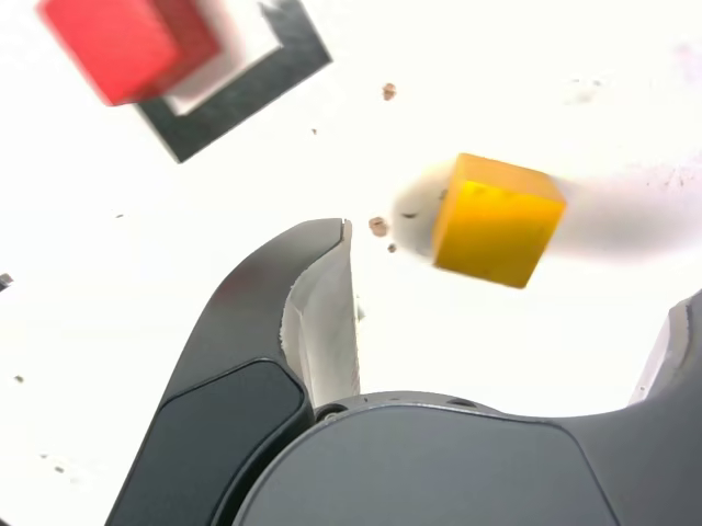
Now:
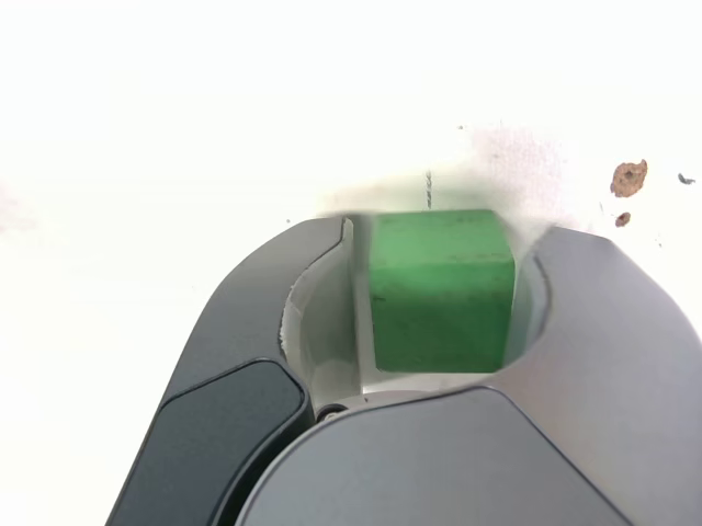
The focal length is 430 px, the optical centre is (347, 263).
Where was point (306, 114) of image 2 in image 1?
[195, 257]
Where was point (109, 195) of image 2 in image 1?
[130, 329]
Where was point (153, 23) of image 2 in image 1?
[109, 243]
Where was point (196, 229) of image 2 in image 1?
[177, 332]
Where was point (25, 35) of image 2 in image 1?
[64, 268]
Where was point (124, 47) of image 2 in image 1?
[103, 257]
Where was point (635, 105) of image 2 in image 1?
[349, 191]
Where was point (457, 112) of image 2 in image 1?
[263, 229]
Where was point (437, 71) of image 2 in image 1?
[241, 214]
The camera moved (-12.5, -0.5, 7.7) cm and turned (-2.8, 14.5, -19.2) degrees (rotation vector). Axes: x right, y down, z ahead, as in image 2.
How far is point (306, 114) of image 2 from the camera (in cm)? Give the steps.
Match in image 1: (195, 257)
Lens distortion: small
With the camera's turn undone = (195, 257) rotated by (2.8, -14.5, 19.2) degrees = (75, 158)
Disparity in x = 75 - 306 = -231 px
Pixels from centre = 75 - 347 = -272 px
Depth = (focal length × move right - pixels from centre × move ahead) / disparity = (430 × (-12.5) - (-272) × 7.7) / (-231) = (-5375 - (-2094.4)) / (-231) = -3280.6 / (-231) = 14.2 cm
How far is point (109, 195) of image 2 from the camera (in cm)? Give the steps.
Match in image 1: (130, 329)
Lens distortion: small
With the camera's turn undone = (130, 329) rotated by (2.8, -14.5, 19.2) degrees = (-36, 209)
Disparity in x = -36 - 109 = -145 px
Pixels from centre = -36 - 347 = -383 px
Depth = (focal length × move right - pixels from centre × move ahead) / disparity = (430 × (-12.5) - (-383) × 7.7) / (-145) = (-5375 - (-2949.1)) / (-145) = -2425.9 / (-145) = 16.7 cm
